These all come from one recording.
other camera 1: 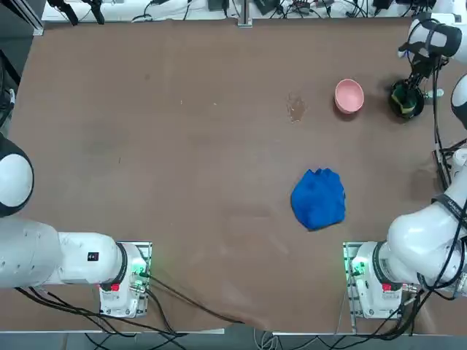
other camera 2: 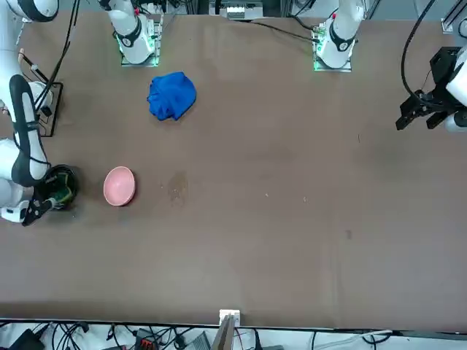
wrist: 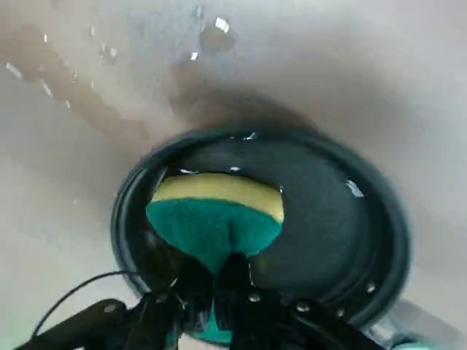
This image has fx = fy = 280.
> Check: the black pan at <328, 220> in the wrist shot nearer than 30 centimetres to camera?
Yes
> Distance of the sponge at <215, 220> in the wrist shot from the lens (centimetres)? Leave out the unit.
13.7
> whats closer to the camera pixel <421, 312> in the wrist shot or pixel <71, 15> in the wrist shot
pixel <71, 15> in the wrist shot
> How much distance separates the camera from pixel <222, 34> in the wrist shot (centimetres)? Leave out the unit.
13.2
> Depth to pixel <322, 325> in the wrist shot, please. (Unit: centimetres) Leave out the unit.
9.0
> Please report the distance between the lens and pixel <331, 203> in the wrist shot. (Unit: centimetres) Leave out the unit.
15.9
